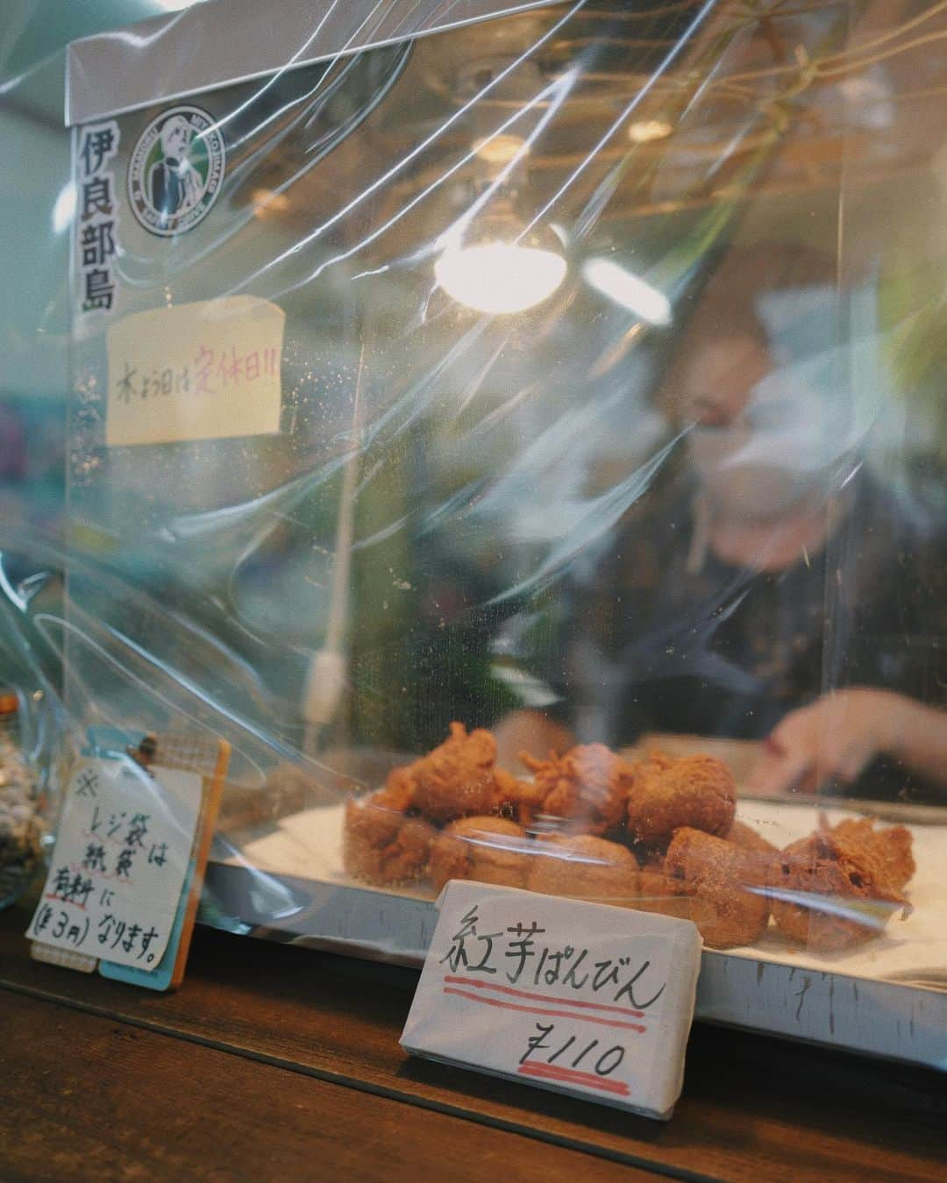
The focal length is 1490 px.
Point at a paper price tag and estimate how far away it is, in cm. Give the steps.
Pixel: (559, 995)
Edges: (424, 965), (689, 1023)
Size in pixels = √((689 - 424)² + (1023 - 965)²) = 271 px
True size ≈ 9.6 cm
Distance from the camera = focal length · true size / size in pixels = 1490 · 9.6 / 271 = 52.8 cm
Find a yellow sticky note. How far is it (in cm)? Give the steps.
Pixel: (195, 372)
Edges: (108, 400), (281, 345)
Size in pixels = √((281 - 108)² + (400 - 345)²) = 182 px
True size ≈ 8.3 cm
Distance from the camera = focal length · true size / size in pixels = 1490 · 8.3 / 182 = 68.0 cm
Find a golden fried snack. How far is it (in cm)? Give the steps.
Pixel: (831, 892)
Edges: (771, 879), (905, 908)
Size in pixels = √((905 - 771)² + (908 - 879)²) = 137 px
True size ≈ 4.9 cm
Distance from the camera = focal length · true size / size in pixels = 1490 · 4.9 / 137 = 53.3 cm
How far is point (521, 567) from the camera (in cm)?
60.2
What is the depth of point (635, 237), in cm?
59.3
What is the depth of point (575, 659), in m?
0.595
